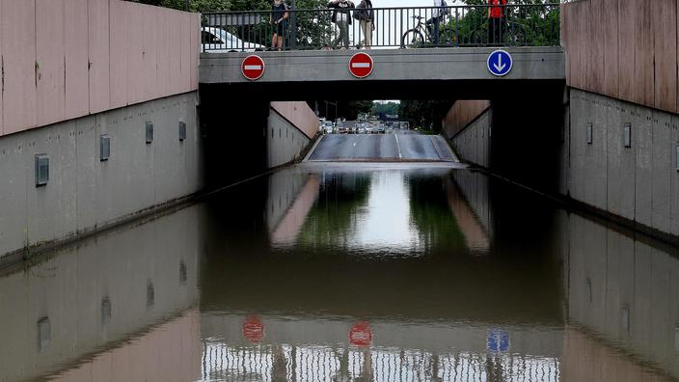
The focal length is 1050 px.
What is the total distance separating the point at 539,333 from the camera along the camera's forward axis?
859 centimetres

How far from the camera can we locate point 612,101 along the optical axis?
19312 millimetres

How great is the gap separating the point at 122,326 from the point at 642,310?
472 cm

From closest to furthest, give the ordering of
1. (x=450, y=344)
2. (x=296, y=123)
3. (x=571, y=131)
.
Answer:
(x=450, y=344)
(x=571, y=131)
(x=296, y=123)

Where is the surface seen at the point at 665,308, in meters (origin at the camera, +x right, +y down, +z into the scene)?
(3.05, 1.09, 9.80)

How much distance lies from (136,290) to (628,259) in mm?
6266

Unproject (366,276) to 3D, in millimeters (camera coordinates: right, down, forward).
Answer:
(315, 979, 12039)

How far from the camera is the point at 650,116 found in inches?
656

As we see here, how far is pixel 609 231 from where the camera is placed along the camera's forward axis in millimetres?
17031

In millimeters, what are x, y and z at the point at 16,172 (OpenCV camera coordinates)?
(-4095, -239, 13328)

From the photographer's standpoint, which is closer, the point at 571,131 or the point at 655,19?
the point at 655,19

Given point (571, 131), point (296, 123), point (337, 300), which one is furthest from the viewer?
point (296, 123)

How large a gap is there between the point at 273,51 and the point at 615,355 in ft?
61.3

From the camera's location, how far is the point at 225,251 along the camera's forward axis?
47.3 ft

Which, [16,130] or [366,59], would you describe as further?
[366,59]

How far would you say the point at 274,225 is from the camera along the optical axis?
1831cm

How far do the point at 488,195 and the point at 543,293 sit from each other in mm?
15772

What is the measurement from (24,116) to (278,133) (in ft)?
99.1

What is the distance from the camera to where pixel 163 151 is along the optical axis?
70.6 feet

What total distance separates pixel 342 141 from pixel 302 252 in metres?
50.2

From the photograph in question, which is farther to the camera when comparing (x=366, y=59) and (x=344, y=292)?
(x=366, y=59)

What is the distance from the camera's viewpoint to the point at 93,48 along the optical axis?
16766 millimetres

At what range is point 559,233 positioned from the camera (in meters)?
16.7
